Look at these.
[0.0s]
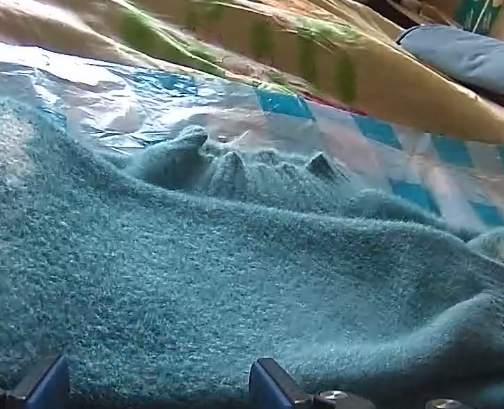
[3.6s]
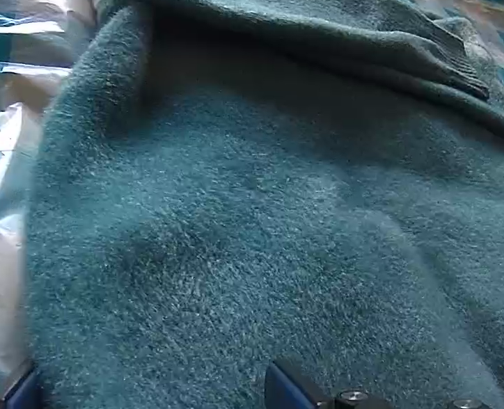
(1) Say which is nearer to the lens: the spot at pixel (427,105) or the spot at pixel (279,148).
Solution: spot at pixel (279,148)
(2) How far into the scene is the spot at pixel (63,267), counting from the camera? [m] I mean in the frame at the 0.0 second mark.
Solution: 0.191
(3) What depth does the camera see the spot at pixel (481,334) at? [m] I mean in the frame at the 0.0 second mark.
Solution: 0.259
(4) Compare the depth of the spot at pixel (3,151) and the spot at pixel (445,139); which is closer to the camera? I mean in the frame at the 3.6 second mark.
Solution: spot at pixel (3,151)
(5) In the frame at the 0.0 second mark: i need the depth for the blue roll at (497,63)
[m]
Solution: 0.891
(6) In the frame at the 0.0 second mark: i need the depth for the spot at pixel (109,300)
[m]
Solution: 0.189
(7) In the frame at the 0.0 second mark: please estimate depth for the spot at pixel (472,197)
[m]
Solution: 0.522
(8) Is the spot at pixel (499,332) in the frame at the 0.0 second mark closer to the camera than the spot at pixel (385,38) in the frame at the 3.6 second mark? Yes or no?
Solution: Yes
